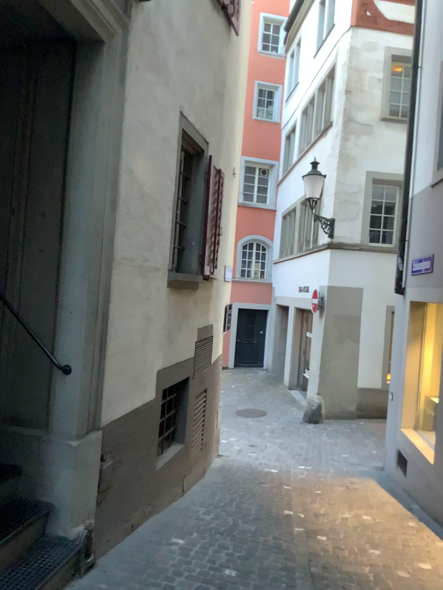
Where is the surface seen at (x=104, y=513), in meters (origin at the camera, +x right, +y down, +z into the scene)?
(-0.81, 1.56, 3.38)

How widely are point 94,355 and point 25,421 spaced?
624 mm

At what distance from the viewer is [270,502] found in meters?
4.98

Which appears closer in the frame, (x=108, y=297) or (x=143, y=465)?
(x=108, y=297)

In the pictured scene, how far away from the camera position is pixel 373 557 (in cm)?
390

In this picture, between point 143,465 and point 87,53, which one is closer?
point 87,53

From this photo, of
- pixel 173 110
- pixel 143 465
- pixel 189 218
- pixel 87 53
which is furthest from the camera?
pixel 189 218

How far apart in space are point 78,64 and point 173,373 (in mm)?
2695

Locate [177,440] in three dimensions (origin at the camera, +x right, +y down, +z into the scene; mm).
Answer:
(-420, 1483, 4781)

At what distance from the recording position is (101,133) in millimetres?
2936

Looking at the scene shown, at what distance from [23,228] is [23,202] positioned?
16 cm

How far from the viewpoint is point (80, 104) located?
2938 millimetres

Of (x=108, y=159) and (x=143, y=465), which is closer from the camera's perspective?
(x=108, y=159)

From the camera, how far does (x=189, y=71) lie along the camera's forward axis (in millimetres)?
4367

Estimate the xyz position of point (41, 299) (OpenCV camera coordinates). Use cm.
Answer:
(-111, 7, 304)

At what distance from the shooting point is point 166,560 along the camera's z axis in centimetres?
334

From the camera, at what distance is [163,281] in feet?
13.2

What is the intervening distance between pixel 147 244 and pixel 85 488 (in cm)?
169

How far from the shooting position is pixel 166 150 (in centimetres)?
388

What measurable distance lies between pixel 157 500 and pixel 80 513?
1454 millimetres

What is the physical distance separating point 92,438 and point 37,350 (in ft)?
2.10

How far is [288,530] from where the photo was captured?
4.32 meters

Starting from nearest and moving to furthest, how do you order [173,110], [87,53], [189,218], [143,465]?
[87,53] → [143,465] → [173,110] → [189,218]
